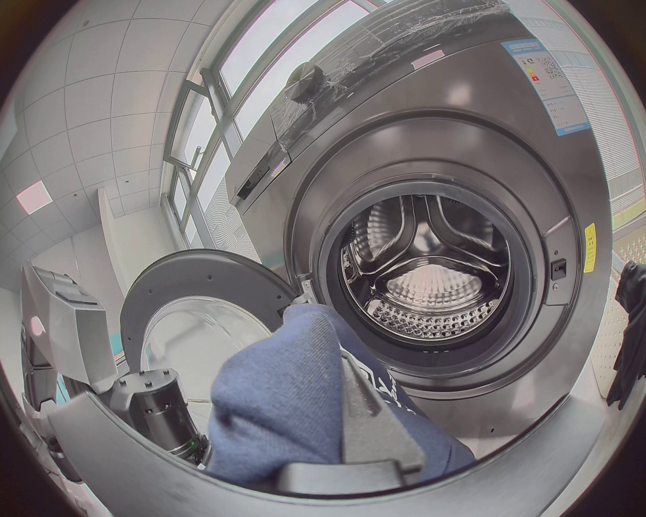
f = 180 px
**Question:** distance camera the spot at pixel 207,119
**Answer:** About 144.2 centimeters.

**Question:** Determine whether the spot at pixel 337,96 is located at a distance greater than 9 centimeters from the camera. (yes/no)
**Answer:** Yes

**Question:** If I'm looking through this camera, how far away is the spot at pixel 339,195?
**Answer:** About 23.1 centimeters.

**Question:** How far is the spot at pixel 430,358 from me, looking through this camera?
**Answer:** Around 26.5 centimeters.

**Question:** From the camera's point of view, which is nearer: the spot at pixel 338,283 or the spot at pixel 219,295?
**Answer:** The spot at pixel 219,295 is nearer.

